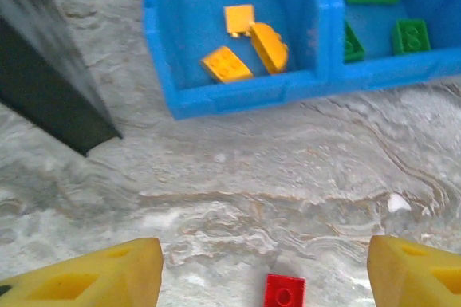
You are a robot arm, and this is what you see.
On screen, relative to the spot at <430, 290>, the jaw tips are higher.
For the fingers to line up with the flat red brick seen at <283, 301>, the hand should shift 1.7 cm right.
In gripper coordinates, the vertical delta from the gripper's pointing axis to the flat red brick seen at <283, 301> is 15.6 cm down.
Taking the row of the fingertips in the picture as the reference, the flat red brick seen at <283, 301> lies below it.
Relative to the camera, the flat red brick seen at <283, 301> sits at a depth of 25.1 cm.
